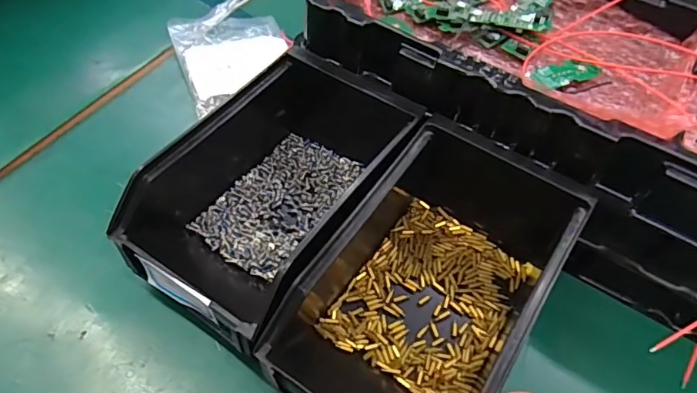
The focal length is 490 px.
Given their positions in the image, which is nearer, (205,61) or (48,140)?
(48,140)

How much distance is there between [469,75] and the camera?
28.2 cm

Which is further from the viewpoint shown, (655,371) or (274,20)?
(274,20)

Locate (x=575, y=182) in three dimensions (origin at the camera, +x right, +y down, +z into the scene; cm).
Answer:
(13.2, -0.8, 28.7)

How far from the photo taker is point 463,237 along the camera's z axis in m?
0.34

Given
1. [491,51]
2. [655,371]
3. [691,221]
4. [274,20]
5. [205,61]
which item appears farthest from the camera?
[274,20]

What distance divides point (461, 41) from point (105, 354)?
30.0 centimetres

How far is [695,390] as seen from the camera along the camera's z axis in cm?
29.8

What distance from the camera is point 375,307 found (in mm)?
301

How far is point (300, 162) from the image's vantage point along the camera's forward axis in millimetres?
363

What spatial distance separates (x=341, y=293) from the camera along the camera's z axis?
0.30 meters

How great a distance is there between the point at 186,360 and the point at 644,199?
0.886ft

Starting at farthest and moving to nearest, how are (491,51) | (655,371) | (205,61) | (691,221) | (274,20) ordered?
(274,20)
(205,61)
(491,51)
(655,371)
(691,221)

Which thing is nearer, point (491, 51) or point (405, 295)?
point (405, 295)

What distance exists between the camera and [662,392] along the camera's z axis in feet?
0.97

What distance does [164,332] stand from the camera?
289mm

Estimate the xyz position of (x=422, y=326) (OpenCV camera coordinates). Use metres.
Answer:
(0.045, 0.078, 0.297)

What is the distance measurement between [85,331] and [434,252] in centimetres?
21.6

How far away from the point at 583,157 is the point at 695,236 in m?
0.07

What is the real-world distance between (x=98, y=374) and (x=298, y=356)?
111 millimetres

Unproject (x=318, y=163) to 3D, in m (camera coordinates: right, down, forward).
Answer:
(-0.022, -0.024, 0.364)

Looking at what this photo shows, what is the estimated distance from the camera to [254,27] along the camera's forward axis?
46.3cm
